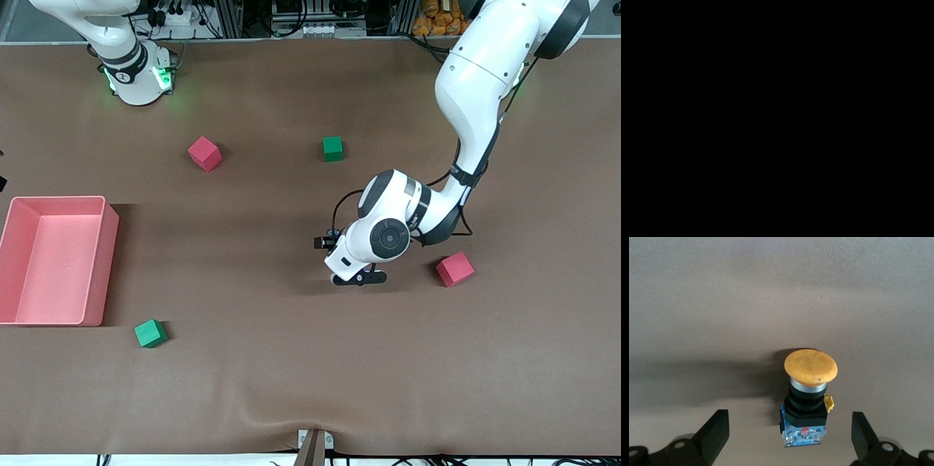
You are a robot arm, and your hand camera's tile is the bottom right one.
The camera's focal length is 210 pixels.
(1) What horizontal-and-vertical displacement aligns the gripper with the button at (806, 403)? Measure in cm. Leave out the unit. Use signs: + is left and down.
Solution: (-1.2, -1.9)
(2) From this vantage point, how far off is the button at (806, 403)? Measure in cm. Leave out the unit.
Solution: 15.6
